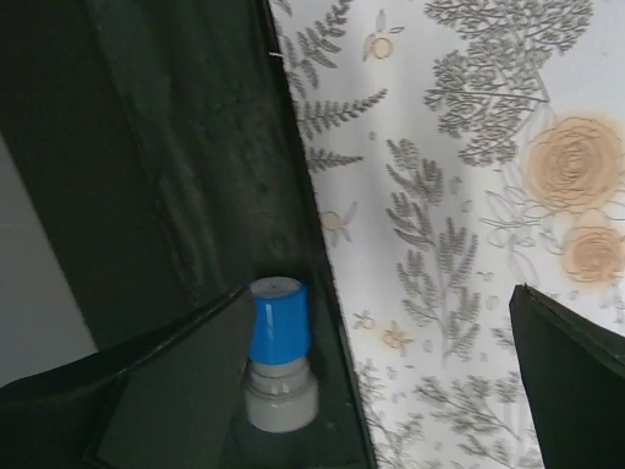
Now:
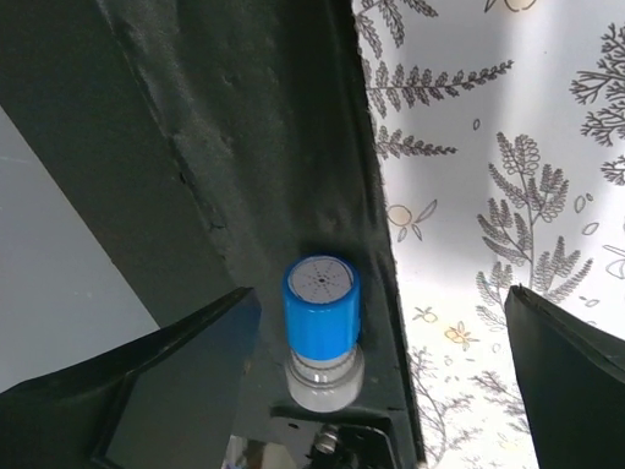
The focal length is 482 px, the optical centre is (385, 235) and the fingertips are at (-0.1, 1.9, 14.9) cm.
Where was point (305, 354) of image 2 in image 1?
[265, 361]
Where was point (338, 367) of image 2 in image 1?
[293, 376]
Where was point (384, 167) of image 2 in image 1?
[314, 179]
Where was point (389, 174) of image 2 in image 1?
[319, 185]
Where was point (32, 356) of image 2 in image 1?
out of view
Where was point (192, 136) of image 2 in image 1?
[172, 180]
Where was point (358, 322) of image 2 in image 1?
[309, 334]
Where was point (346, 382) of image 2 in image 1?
[302, 394]
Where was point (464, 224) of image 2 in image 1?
[378, 220]
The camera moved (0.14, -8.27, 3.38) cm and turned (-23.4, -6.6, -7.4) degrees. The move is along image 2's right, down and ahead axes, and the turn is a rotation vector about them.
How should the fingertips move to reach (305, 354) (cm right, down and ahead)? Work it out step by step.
In image 1: (265, 361)
Lens distortion: small
Corrected for the turn = (265, 361) rotated by (23.4, 6.6, 7.4) degrees = (323, 148)
Disparity in y = 148 - 354 = -206 px
Pixels from centre = 148 - 235 = -87 px
Depth = (focal length * move down - pixels from centre * move ahead) / disparity = (482 * (-8.27) - (-87) * 3.38) / (-206) = (-3986.14 - (-294.06)) / (-206) = -3692.08 / (-206) = 17.9 cm
Right of the camera = (x - centre x) * depth / focal length = (305 - 385) * 17.9 / 482 = -3.0 cm
Down from the camera = (y - centre y) * depth / focal length = (354 - 235) * 17.9 / 482 = 4.4 cm
From the fingertips = (right, down, depth) - fingertips = (-3.0, 4.4, 17.9) - (-0.1, 1.9, 14.9) = (-2.9, 2.5, 3.0) cm
Would closing now pinch that exact spot? no
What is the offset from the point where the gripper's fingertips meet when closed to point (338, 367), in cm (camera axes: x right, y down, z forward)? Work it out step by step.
In image 1: (293, 376)
Lens distortion: small
Corrected for the turn = (293, 376) rotated by (23.4, 6.6, 7.4) degrees = (348, 166)
Disparity in y = 166 - 367 = -201 px
Pixels from centre = 166 - 235 = -69 px
Depth = (focal length * move down - pixels from centre * move ahead) / disparity = (482 * (-8.27) - (-69) * 3.38) / (-201) = (-3986.14 - (-233.22)) / (-201) = -3752.92 / (-201) = 18.7 cm
Right of the camera = (x - centre x) * depth / focal length = (338 - 385) * 18.7 / 482 = -1.8 cm
Down from the camera = (y - centre y) * depth / focal length = (367 - 235) * 18.7 / 482 = 5.1 cm
From the fingertips = (right, down, depth) - fingertips = (-1.8, 5.1, 18.7) - (-0.1, 1.9, 14.9) = (-1.7, 3.2, 3.8) cm
Would closing now pinch that exact spot? no
